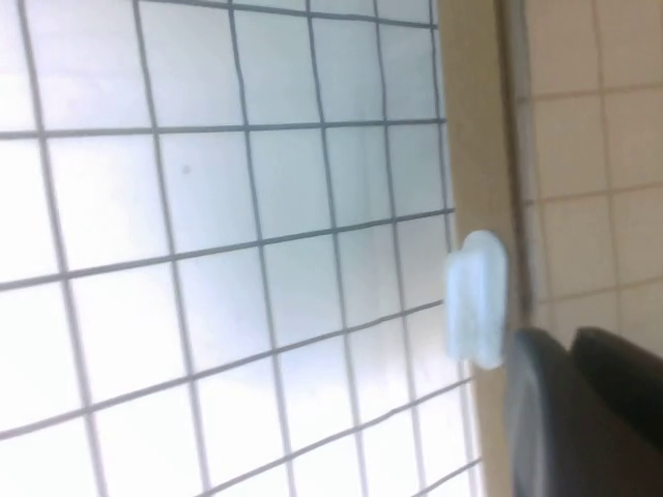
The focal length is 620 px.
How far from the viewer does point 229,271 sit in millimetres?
267

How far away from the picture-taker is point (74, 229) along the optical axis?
229mm

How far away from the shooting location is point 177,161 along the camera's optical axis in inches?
9.95

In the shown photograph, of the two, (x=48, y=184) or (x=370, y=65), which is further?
(x=370, y=65)

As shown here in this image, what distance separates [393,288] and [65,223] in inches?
6.54

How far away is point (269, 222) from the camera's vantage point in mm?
279

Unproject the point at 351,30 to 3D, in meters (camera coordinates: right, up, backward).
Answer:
(0.014, 0.109, -0.305)

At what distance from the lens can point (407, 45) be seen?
1.081ft

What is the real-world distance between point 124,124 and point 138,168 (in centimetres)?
1.7

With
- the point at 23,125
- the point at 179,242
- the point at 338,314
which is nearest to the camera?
the point at 23,125

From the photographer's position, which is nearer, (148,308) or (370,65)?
(148,308)

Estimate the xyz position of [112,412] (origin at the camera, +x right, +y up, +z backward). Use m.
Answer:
(-0.079, -0.059, -0.237)

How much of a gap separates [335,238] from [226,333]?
0.073 meters

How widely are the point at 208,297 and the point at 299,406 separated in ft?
0.231

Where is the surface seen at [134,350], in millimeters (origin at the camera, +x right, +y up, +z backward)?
(-73, -37, -242)

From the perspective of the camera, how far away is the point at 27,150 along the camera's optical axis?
0.719ft

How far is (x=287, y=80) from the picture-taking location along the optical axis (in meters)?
0.283

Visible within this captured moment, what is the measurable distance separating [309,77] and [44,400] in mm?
176

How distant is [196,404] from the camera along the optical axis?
25.9cm

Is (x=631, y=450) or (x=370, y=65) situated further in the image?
(x=370, y=65)

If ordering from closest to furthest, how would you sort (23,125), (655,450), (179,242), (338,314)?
1. (655,450)
2. (23,125)
3. (179,242)
4. (338,314)

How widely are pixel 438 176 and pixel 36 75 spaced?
20.8cm

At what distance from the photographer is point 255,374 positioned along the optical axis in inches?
10.88
